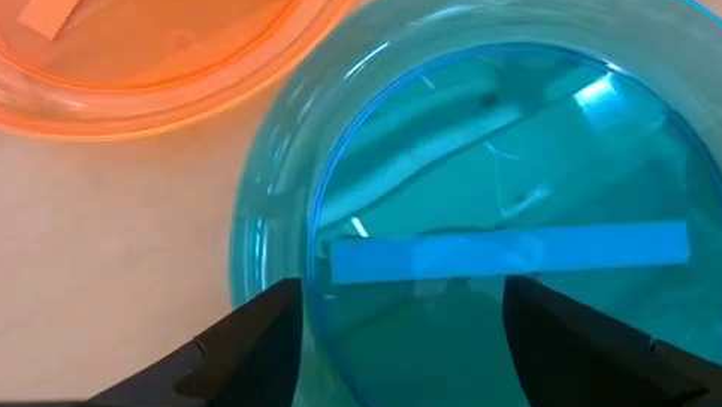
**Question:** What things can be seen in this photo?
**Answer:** Two see-through plastic dishes with flat strips in them, on a pale surface, and the two dark fingers of a gripper.

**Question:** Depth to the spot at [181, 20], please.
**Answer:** ~5.5 inches

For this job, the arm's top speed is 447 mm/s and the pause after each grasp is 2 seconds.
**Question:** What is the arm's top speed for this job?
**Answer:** The arm's top speed for this job is 447 mm/s.

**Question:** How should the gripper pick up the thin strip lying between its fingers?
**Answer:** Pinch it gently by its edges.

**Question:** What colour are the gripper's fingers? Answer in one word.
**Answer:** Black

